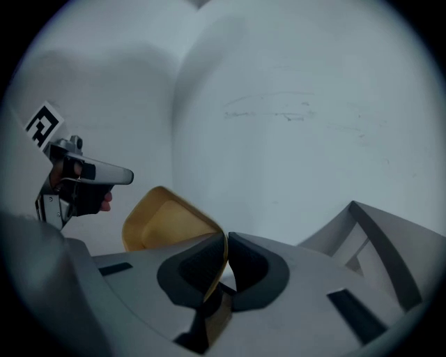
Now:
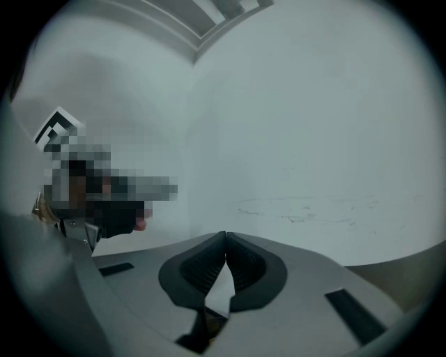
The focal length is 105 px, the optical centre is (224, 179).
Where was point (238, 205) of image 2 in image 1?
[224, 108]
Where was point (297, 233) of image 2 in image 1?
[297, 137]
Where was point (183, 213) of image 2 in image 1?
[165, 136]
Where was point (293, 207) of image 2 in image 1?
[289, 102]
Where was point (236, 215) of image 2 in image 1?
[221, 122]
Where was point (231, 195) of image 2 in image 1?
[217, 99]
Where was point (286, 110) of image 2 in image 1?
[280, 27]
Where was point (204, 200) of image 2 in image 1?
[188, 115]
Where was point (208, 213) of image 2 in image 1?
[191, 129]
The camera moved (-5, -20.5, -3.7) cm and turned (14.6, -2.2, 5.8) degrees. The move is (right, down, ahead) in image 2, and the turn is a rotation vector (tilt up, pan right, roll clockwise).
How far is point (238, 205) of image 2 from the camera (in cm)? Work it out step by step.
In image 1: (224, 108)
Lens distortion: too large to triangulate
Estimated depth ≈ 33.0 cm
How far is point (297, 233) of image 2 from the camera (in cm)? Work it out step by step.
In image 1: (297, 137)
Lens distortion: too large to triangulate
Estimated depth ≈ 23.7 cm
